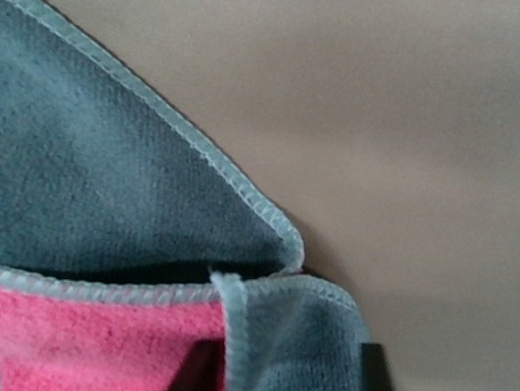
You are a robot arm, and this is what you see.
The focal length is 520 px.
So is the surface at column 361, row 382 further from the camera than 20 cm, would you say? No
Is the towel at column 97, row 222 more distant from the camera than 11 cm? Yes
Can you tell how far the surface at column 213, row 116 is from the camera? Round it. 16 cm
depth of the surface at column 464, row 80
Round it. 15 cm
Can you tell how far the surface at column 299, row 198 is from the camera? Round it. 17 cm
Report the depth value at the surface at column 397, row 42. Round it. 15 cm
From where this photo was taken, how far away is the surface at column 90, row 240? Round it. 15 cm
